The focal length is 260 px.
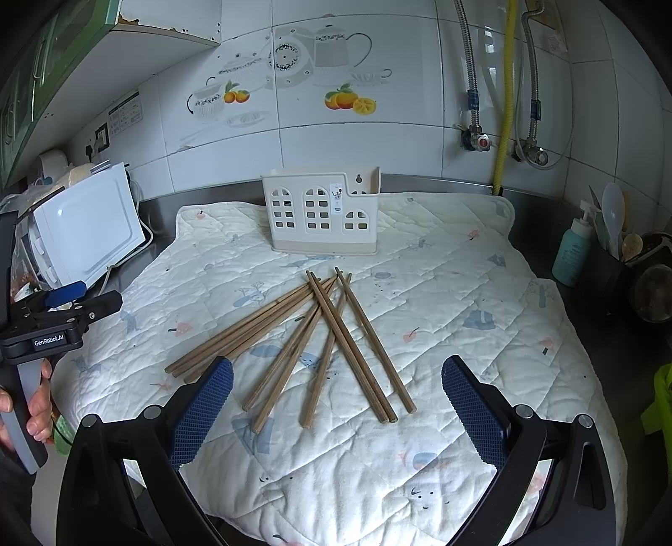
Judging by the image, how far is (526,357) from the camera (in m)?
0.228

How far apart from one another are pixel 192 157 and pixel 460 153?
0.615 meters

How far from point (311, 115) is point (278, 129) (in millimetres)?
77

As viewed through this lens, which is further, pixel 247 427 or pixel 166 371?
pixel 166 371

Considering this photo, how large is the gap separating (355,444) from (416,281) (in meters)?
0.249

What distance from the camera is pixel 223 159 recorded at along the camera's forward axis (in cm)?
51.1

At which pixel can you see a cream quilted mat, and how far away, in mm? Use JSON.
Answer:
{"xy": [441, 294], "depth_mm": 336}

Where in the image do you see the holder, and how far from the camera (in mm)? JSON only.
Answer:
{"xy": [321, 216], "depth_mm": 411}

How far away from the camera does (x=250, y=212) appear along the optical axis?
0.537m

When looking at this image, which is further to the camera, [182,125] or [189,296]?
[182,125]

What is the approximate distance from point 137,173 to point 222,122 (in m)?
0.349

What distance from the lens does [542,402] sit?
179 mm

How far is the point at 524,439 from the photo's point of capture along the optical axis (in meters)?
0.049

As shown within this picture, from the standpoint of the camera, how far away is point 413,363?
248mm

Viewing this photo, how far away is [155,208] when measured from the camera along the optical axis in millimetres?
596

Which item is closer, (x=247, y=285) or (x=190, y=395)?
(x=190, y=395)

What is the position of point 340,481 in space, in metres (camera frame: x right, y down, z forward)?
(0.004, 0.149, 0.156)

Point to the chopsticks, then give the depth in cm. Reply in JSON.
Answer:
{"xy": [305, 339], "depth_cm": 28.0}

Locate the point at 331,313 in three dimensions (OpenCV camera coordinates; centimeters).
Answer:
(-0.5, 3.2, 30.2)

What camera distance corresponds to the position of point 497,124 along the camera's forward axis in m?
0.369
